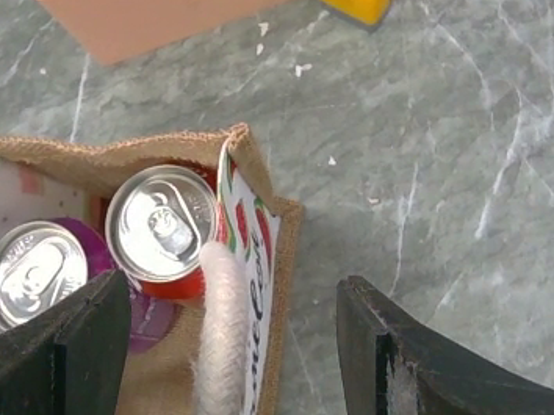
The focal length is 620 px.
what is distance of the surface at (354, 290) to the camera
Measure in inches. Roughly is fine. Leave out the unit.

5

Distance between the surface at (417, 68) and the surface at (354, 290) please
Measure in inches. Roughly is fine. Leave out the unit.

11

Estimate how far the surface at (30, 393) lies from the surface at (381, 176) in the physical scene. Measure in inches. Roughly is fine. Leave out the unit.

12

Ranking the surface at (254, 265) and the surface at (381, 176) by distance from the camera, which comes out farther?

surface at (381, 176)

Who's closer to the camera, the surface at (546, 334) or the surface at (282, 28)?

surface at (546, 334)

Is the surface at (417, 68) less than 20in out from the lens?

yep

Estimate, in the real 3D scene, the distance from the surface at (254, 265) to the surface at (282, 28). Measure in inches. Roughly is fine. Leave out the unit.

8

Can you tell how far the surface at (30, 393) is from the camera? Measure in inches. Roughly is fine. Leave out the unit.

3

